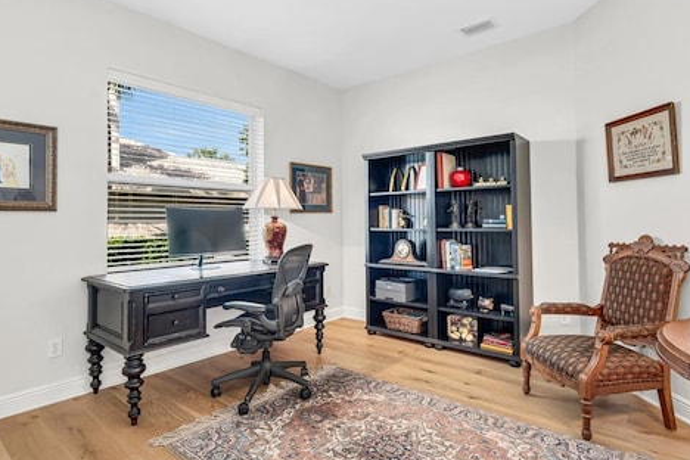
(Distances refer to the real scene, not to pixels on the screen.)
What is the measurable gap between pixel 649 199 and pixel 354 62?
113 inches

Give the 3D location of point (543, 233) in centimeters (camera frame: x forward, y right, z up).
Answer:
(322, 172, -3)

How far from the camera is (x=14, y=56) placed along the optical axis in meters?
2.50

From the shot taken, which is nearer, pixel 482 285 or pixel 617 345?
pixel 617 345

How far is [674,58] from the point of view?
2.18 m

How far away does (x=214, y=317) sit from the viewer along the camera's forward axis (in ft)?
11.2

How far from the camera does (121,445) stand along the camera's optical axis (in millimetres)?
2050

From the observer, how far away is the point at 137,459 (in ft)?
6.31

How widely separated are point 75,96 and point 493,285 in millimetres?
3568

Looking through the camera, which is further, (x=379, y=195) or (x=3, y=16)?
(x=379, y=195)

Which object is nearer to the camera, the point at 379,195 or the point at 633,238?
the point at 633,238

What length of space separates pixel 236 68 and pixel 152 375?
2.74 m

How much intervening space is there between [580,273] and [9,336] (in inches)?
158

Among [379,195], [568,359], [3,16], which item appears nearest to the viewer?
[568,359]

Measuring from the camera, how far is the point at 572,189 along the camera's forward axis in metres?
3.06

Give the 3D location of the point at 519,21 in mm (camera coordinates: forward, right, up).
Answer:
(3103, 1446, 1712)

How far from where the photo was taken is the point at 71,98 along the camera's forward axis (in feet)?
8.89

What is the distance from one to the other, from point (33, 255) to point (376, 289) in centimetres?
271

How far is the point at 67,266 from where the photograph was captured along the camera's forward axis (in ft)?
8.81

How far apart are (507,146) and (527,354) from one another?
1806mm

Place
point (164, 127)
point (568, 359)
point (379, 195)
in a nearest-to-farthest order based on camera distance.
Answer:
point (568, 359)
point (164, 127)
point (379, 195)

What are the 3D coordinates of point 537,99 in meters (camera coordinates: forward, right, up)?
(3.26, 1.68, 1.13)

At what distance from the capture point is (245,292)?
3190 millimetres
